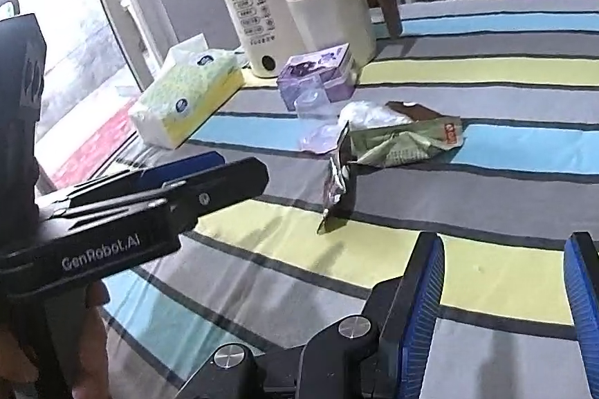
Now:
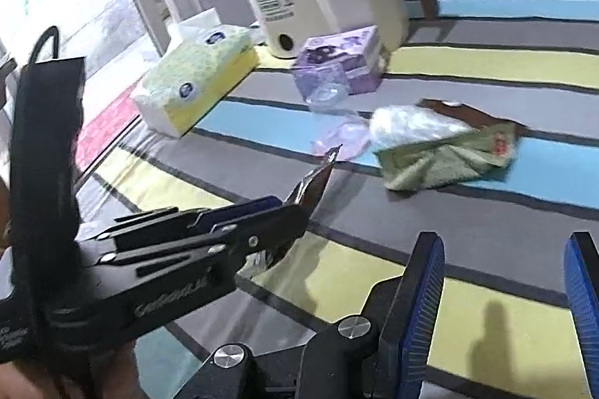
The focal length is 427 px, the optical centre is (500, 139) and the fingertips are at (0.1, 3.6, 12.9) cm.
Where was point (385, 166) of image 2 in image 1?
[354, 147]
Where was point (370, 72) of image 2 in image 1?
[344, 82]
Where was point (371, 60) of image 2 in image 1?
[344, 72]
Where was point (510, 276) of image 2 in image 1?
[460, 224]
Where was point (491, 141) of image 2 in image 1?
[442, 131]
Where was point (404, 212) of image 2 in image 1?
[367, 183]
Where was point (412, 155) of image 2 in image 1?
[376, 138]
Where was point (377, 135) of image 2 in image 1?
[346, 126]
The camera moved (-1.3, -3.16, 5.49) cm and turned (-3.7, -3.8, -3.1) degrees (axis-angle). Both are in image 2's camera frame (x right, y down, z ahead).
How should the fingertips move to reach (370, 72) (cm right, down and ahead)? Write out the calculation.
In image 1: (344, 82)
Lens distortion: too large to triangulate
Estimated depth ~ 32.7 cm
Right of the camera ~ -10.4 cm
Down from the camera ~ -5.4 cm
Offset = (right, down, depth) - fingertips = (-10.4, -5.4, 32.7) - (0.1, 3.6, 12.9) = (-10.5, -9.0, 19.8) cm
Would the fingertips close on that exact spot? no
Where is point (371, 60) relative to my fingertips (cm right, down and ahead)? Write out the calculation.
In image 1: (344, 72)
Lens distortion: too large to triangulate
Estimated depth ~ 32.9 cm
Right of the camera ~ -10.4 cm
Down from the camera ~ -6.4 cm
Offset = (right, down, depth) - fingertips = (-10.4, -6.4, 32.9) - (0.1, 3.6, 12.9) = (-10.5, -10.0, 20.0) cm
Would the fingertips close on that exact spot? no
